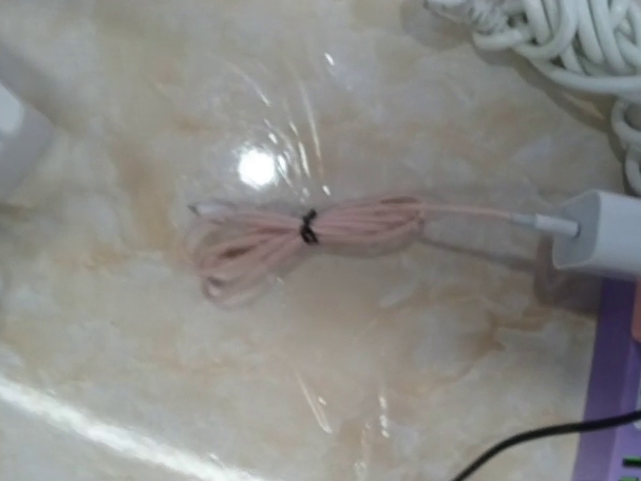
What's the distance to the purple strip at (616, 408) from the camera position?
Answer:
8.4 inches
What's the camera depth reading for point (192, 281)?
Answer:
9.4 inches
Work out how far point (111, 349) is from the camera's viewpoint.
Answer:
9.3 inches
